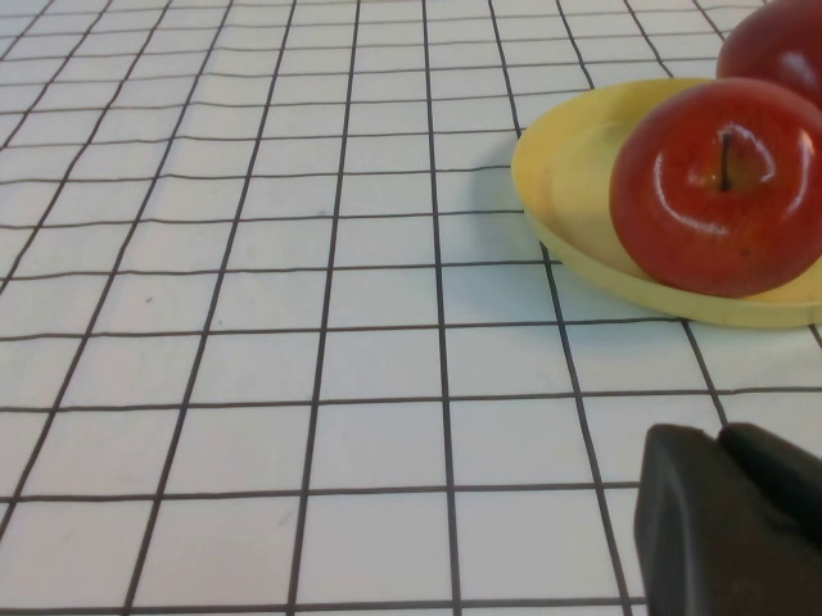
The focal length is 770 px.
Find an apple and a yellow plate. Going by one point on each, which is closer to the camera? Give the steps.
Apple: pixel (714, 189), depth ~ 26.6 cm
Yellow plate: pixel (567, 153), depth ~ 39.3 cm
Depths: 26.6 < 39.3
Answer: apple
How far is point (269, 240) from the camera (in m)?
0.354
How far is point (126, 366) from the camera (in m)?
0.299
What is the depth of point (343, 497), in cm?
25.0
